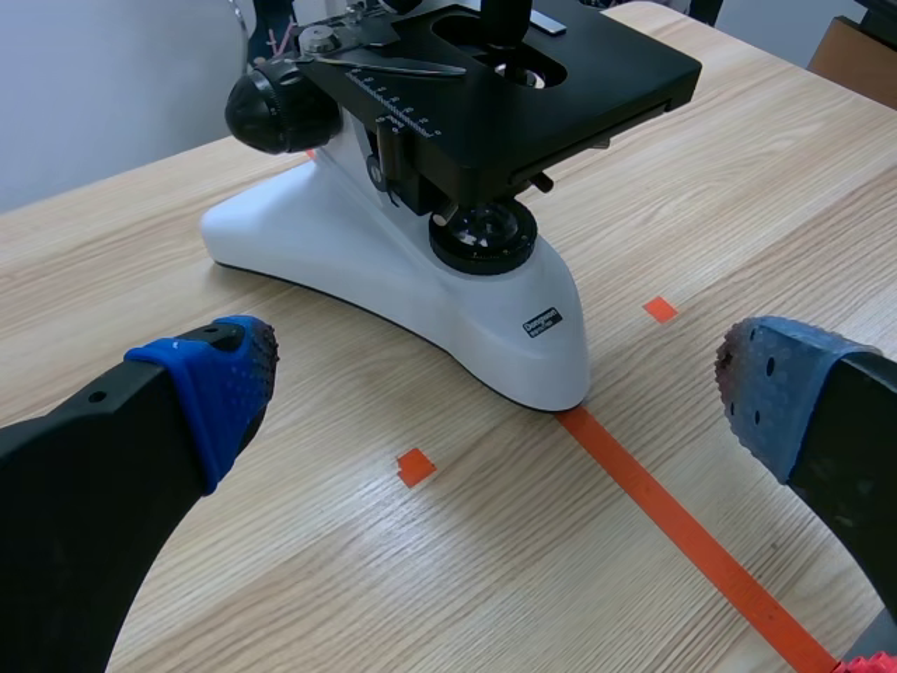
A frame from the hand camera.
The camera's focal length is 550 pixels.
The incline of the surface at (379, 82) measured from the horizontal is 5 deg.
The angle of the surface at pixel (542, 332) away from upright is 68 deg.
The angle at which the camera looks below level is 51 deg.
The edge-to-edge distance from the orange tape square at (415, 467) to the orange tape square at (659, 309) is 0.20 meters.
